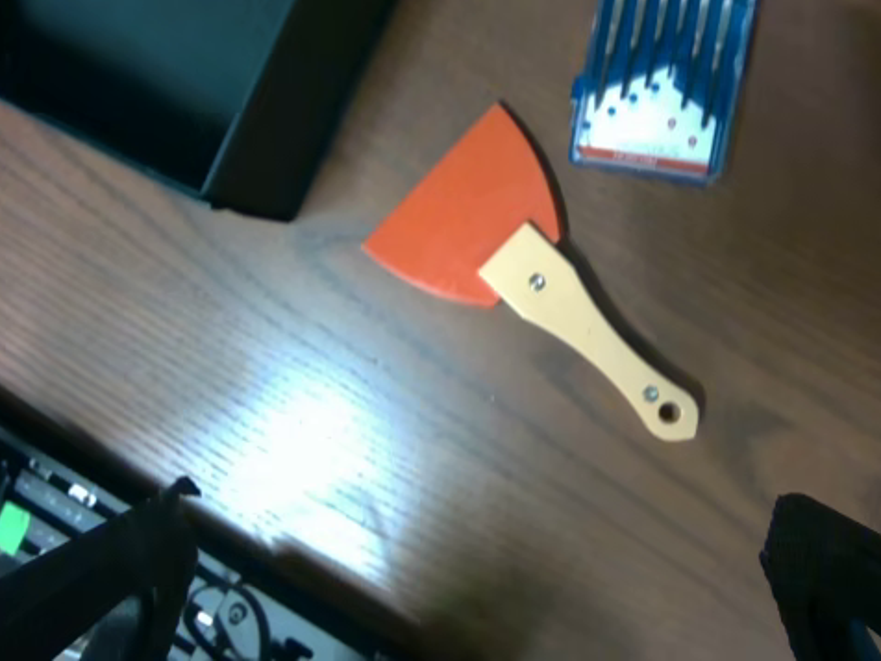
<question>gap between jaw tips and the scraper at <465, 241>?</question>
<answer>21.4 centimeters.</answer>
